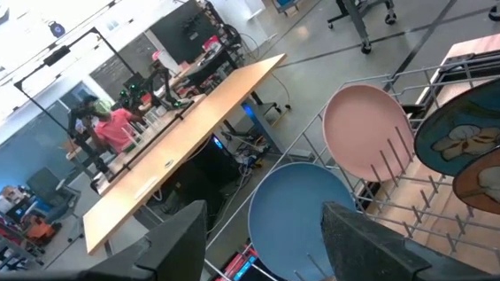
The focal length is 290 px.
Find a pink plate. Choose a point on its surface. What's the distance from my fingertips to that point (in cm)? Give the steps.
Where the fingertips would meet: at (265, 212), depth ≈ 11.0 cm
Pink plate: at (365, 114), depth ≈ 57.2 cm
Forward = object depth - fingertip depth = 57.2 - 11.0 = 46.2 cm
Right of the fingertips ≈ 24.2 cm
Down from the fingertips ≈ -11.4 cm
Total distance = √(forward² + right² + down²) = √(46.2² + 24.2² + (-11.4)²) = 53.4 cm
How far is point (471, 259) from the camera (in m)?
0.402
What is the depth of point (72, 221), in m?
4.669
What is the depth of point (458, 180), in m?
0.335
